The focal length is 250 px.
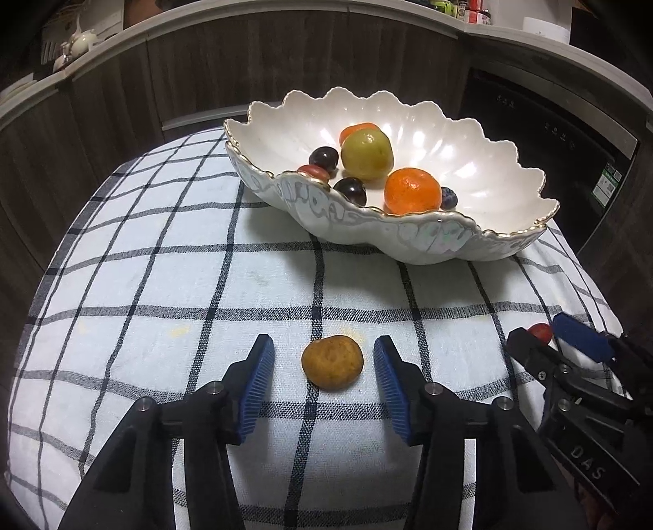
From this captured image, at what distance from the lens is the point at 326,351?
104 millimetres

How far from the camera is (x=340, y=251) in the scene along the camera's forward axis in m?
0.17

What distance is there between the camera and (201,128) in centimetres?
63.3

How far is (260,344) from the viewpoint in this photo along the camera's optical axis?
0.11 meters

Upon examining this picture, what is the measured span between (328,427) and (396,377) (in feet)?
0.14

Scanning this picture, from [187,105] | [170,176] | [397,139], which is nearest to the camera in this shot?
[170,176]

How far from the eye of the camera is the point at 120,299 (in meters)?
0.13

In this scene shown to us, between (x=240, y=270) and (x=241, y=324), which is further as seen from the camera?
(x=240, y=270)

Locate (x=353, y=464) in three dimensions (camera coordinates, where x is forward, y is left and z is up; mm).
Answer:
(89, -13, -84)

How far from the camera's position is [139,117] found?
1.732 feet

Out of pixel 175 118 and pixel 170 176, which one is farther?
pixel 175 118

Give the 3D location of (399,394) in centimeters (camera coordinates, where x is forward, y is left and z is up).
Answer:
(7.9, -2.7, -4.1)

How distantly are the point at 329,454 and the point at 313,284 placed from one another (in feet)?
0.32

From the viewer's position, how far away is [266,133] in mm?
210

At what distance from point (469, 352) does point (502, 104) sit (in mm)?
715

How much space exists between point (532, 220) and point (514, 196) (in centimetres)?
6.3

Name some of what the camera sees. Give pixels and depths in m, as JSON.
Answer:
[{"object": "green fruit", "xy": [366, 154], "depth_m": 0.184}, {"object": "small brown round fruit", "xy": [332, 362], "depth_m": 0.101}, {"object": "white scalloped bowl", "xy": [408, 241], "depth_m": 0.109}]

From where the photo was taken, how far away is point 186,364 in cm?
11.4
